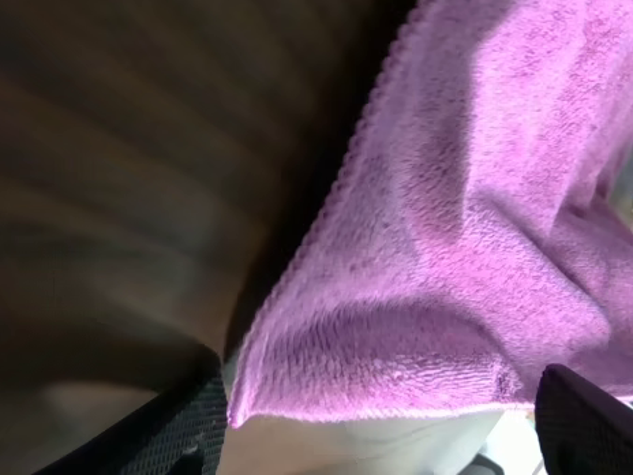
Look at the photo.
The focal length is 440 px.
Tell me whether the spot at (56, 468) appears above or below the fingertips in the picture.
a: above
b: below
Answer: b: below
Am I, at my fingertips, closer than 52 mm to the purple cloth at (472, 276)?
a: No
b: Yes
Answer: a: No
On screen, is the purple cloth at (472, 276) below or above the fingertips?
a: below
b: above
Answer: b: above
